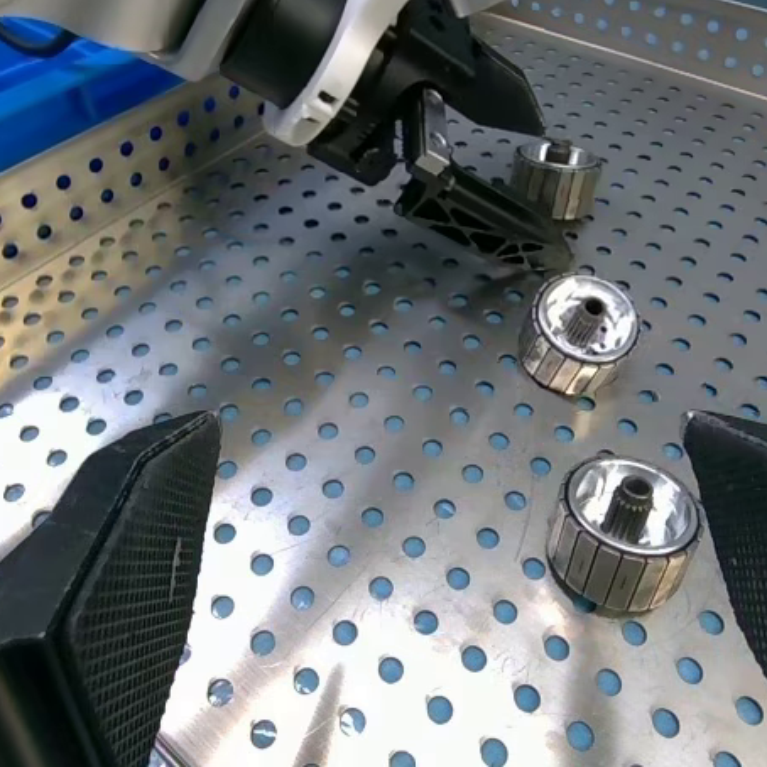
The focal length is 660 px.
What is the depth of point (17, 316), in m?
0.249
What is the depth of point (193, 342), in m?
0.241
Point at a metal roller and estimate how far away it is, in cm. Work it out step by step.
Pixel: (624, 538)
Edges: (592, 601), (652, 466)
Apparent size = √((652 − 592)² + (601 − 466)²) = 148 px
Actual size ≈ 4.0 cm
Distance from the camera = focal length × actual size ÷ apparent size = 660 × 4.0 ÷ 148 = 17.8 cm
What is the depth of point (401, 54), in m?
0.206
